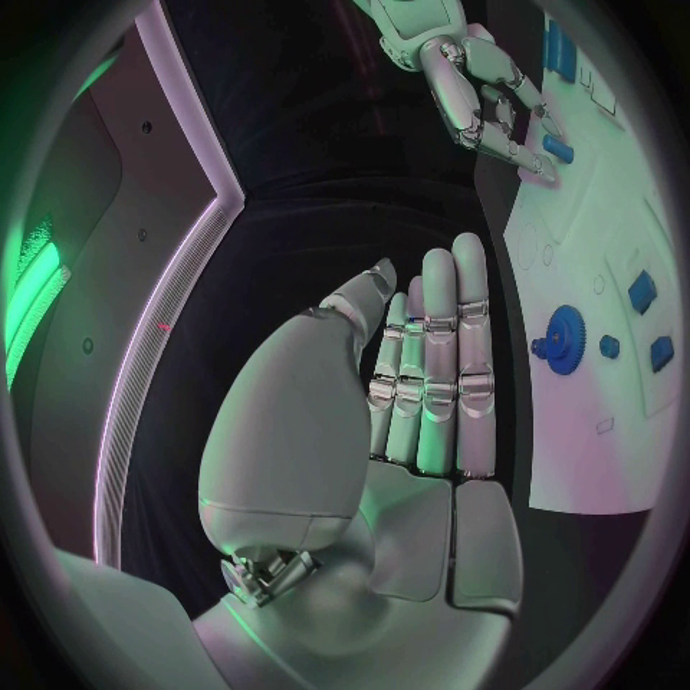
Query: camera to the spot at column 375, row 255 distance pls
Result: roughly 67.9 cm
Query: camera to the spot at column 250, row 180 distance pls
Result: roughly 105.8 cm
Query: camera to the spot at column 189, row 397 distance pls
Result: roughly 75.2 cm
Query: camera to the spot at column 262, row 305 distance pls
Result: roughly 76.4 cm
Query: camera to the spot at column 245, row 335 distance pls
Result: roughly 74.9 cm
